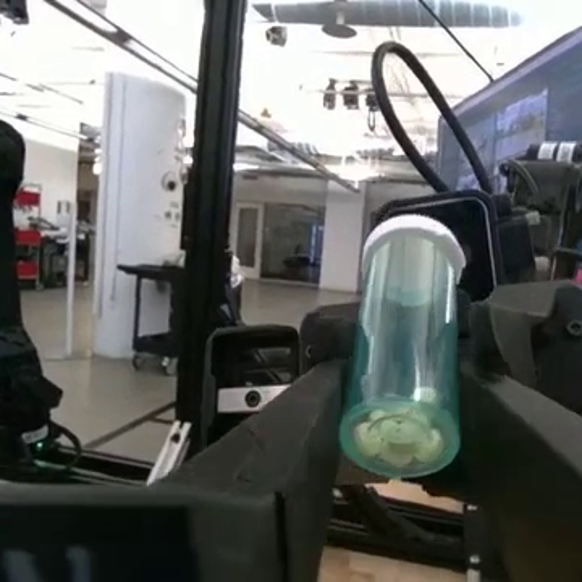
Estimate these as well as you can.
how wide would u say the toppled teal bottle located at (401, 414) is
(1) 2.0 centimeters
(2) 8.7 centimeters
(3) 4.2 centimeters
(1)
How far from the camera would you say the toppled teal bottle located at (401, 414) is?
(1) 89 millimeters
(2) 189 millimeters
(1)
